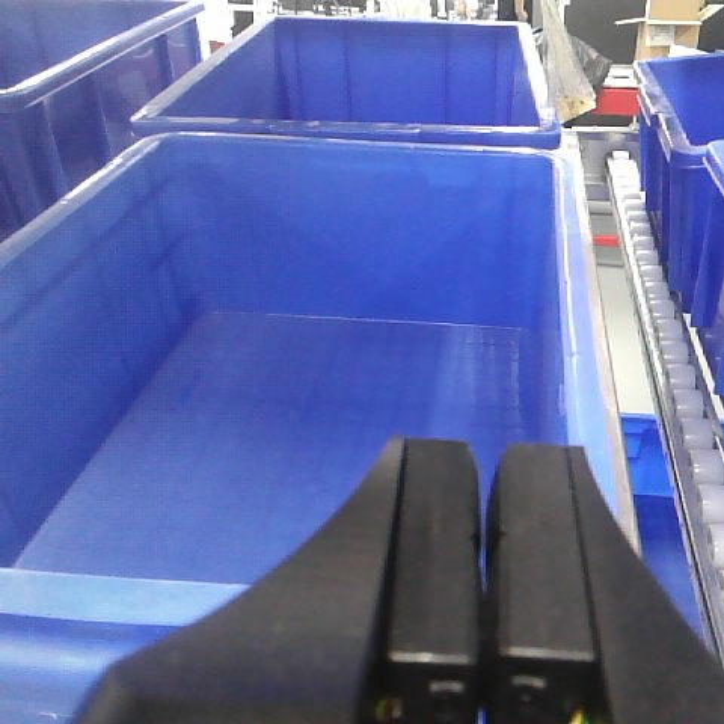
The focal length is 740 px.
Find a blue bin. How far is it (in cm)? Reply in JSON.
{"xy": [303, 76], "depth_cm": 100.1}
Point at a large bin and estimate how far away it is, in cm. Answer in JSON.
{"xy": [82, 61], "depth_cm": 71.8}
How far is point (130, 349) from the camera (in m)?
0.532
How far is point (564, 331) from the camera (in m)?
0.356
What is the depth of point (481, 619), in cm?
8.4
